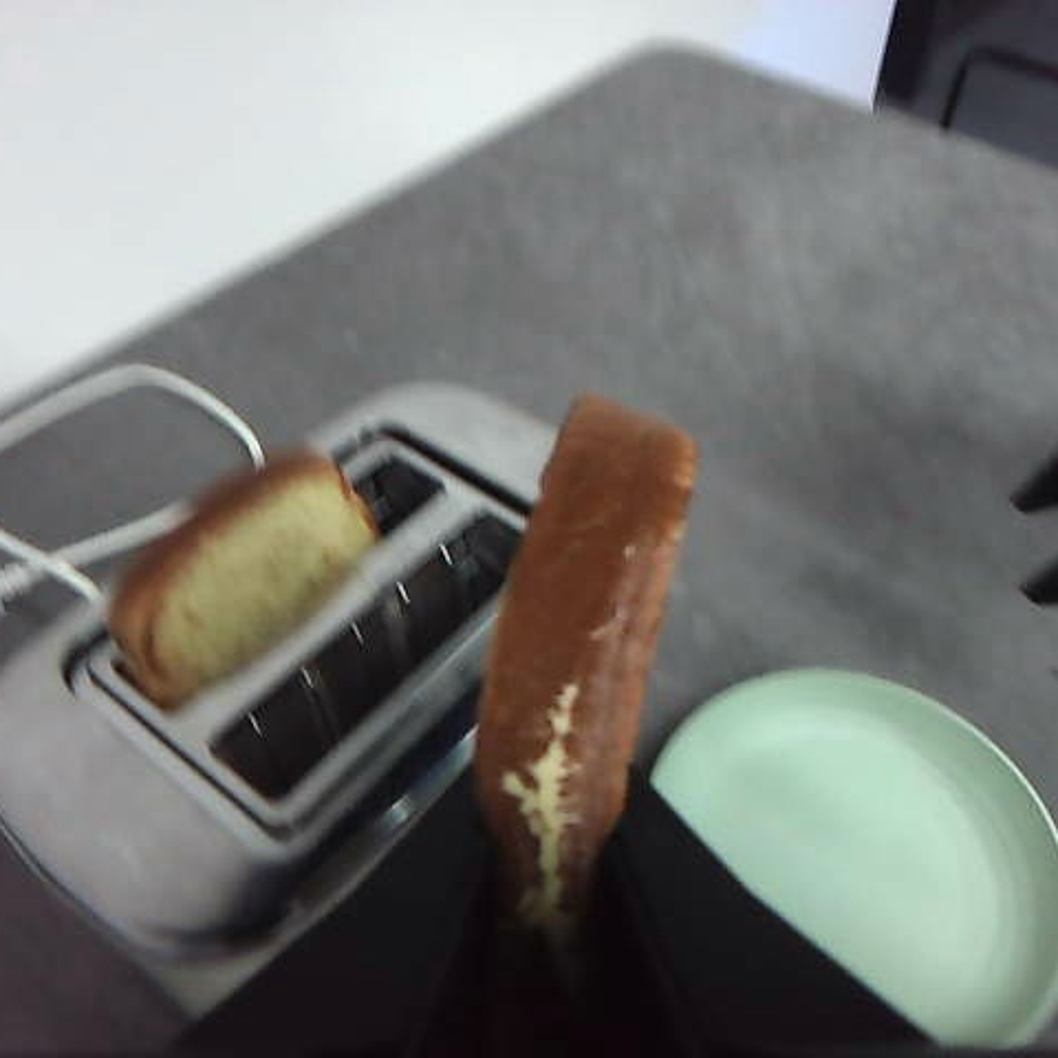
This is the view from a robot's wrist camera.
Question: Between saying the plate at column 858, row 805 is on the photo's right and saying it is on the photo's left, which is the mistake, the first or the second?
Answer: The second.

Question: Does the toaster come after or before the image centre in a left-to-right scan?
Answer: Before.

